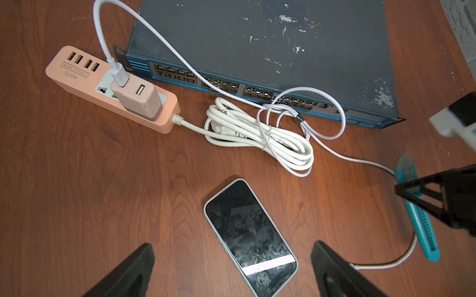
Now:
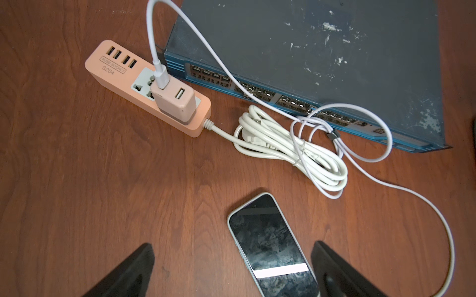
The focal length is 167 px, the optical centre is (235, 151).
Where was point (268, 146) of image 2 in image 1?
[237, 135]
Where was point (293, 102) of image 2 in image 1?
[257, 91]
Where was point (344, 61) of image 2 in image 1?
[302, 50]
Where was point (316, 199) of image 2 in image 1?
[288, 180]
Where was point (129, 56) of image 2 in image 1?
[91, 59]
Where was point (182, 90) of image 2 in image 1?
[143, 86]
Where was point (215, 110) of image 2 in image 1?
[184, 106]
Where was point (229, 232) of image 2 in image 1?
[206, 220]
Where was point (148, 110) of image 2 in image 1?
[116, 111]
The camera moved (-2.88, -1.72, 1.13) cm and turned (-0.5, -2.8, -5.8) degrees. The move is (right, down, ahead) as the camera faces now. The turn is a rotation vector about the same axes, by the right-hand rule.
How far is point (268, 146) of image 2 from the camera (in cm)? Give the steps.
In image 1: (237, 135)
Lens distortion: small
With the camera's turn undone = (237, 135) rotated by (0.5, 2.8, 5.8) degrees = (247, 134)
Disparity in x = 247 − 268 = -21 px
Pixels from centre = 247 − 235 = 12 px
Depth = (focal length × move right − pixels from centre × move ahead) ÷ disparity = (167 × (-2.88) − 12 × 1.13) ÷ (-21) = (-480.96 − 13.56) ÷ (-21) = -494.52 ÷ (-21) = 23.5 cm
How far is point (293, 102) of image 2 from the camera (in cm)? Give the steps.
In image 1: (257, 91)
Lens distortion: small
With the camera's turn undone = (257, 91) rotated by (0.5, 2.8, 5.8) degrees = (272, 92)
Disparity in x = 272 − 293 = -21 px
Pixels from centre = 272 − 235 = 37 px
Depth = (focal length × move right − pixels from centre × move ahead) ÷ disparity = (167 × (-2.88) − 37 × 1.13) ÷ (-21) = (-480.96 − 41.81) ÷ (-21) = -522.77 ÷ (-21) = 24.9 cm
